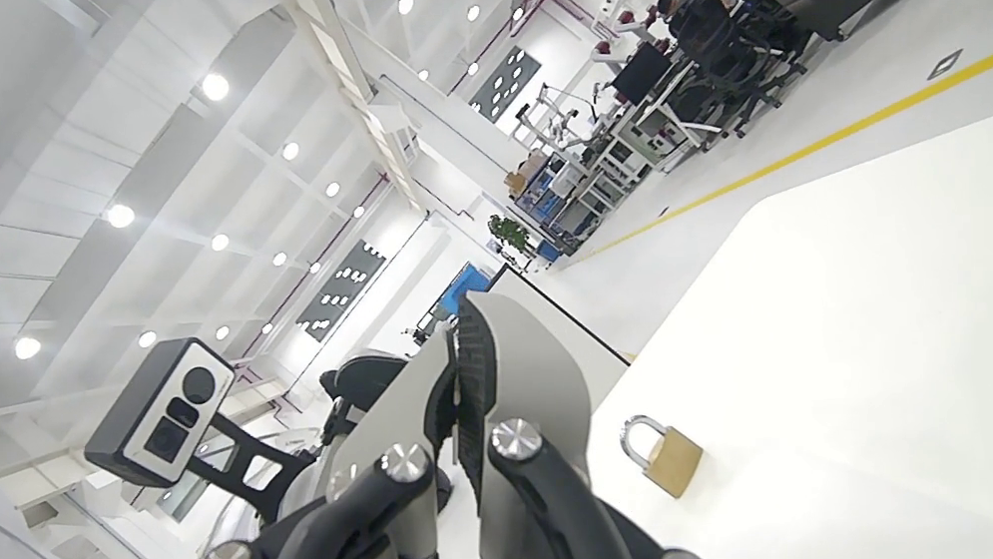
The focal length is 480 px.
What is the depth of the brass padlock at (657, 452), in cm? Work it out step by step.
True span: about 4.2 cm
Endpoints: (643, 471), (675, 429)
Span in the image = sqrt((675 - 643)^2 + (471 - 429)^2) = 53 px
Distance = focal length * true span / span in the image = 480 * 4.2 / 53 = 38.0 cm
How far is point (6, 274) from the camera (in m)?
3.320
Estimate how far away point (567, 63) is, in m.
6.608
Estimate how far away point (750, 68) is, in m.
3.557
